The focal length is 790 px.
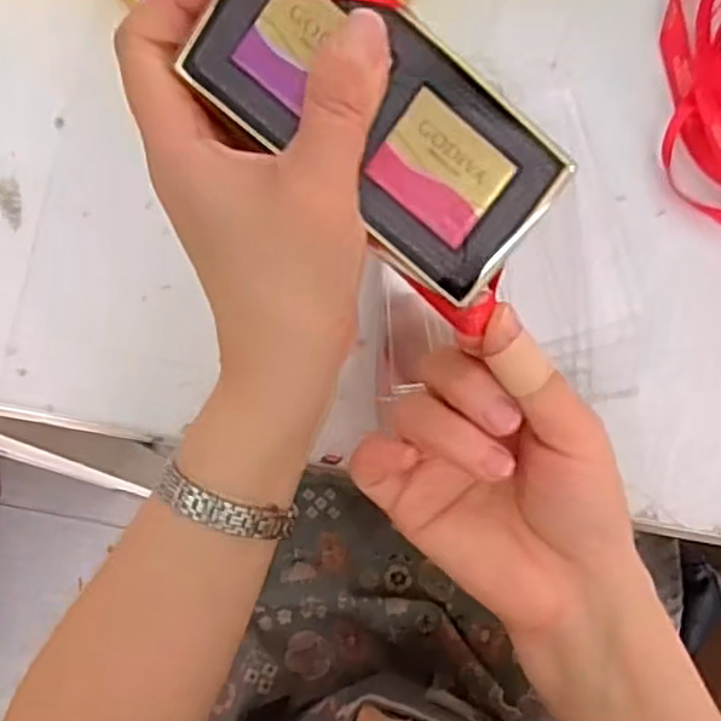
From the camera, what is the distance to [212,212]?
258 mm

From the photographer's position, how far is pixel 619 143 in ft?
1.37

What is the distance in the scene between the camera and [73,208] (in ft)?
1.39

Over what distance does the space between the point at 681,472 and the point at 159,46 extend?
0.27m

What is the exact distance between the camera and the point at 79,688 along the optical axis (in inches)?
10.82

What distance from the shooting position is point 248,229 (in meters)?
0.25

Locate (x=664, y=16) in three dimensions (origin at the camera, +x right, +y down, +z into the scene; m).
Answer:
(0.150, -0.164, 0.432)

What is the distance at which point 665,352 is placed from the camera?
1.243 ft

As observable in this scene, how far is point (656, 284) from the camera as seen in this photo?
0.39 metres

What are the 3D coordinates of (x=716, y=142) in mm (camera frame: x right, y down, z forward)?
(164, -95, 393)

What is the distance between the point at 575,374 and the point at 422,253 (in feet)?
0.43

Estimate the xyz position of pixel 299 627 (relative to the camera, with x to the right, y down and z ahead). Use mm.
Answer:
(-45, 197, 550)

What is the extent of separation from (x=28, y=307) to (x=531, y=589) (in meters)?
0.29

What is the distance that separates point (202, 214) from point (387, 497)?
4.83 inches

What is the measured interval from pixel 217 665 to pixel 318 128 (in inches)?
7.82

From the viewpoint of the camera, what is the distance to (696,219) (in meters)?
0.40

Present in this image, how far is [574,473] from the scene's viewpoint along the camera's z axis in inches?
10.61
